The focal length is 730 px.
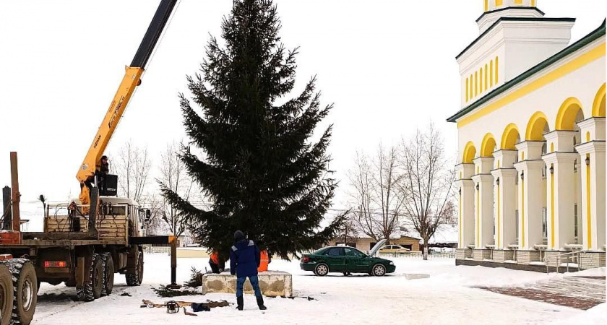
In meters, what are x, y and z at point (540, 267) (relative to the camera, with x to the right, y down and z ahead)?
(9.66, 4.29, 29.94)

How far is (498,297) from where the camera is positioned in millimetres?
20812

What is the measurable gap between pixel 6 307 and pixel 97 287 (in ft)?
21.7

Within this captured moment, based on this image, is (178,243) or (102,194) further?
(178,243)

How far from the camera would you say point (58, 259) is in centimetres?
1653

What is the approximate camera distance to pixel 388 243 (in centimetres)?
7456

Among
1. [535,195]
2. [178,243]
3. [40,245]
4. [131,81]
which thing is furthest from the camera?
[178,243]

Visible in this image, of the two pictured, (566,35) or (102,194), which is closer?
(102,194)

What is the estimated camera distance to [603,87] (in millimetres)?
24875

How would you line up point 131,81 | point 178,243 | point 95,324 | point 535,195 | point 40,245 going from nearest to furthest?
point 95,324, point 40,245, point 131,81, point 535,195, point 178,243

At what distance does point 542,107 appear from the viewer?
29844mm

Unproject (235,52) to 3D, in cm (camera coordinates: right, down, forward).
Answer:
(-184, -300, 1997)

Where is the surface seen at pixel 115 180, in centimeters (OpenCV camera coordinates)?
(-558, 55, 2183)

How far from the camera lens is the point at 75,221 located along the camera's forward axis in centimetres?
2095

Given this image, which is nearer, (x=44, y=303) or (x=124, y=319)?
(x=124, y=319)

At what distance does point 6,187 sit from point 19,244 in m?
1.19

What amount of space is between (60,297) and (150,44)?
7.44m

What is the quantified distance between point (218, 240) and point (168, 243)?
2.89 meters

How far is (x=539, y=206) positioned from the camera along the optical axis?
31.4m

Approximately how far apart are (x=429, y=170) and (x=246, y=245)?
4785 cm

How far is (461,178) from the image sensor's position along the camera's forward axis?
41031mm

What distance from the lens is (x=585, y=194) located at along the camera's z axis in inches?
1033

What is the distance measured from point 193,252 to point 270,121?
45208 mm
